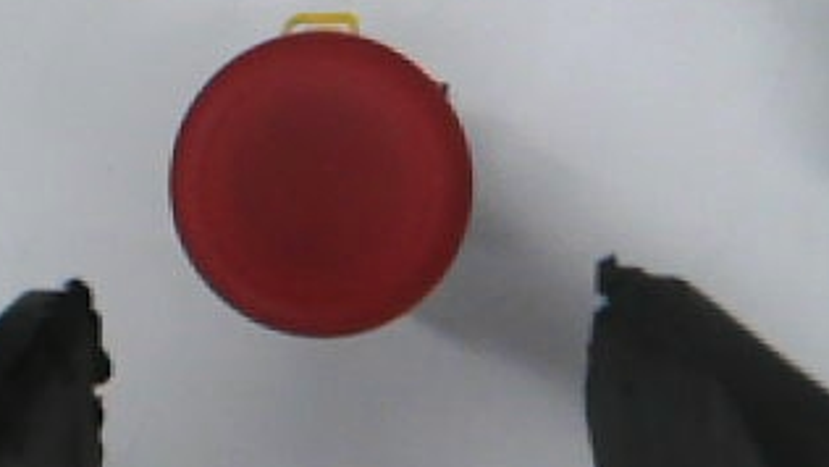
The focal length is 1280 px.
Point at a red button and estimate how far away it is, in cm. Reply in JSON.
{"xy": [323, 166], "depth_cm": 15.9}
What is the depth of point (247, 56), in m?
0.163
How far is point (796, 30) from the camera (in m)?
0.231
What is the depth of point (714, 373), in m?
0.098
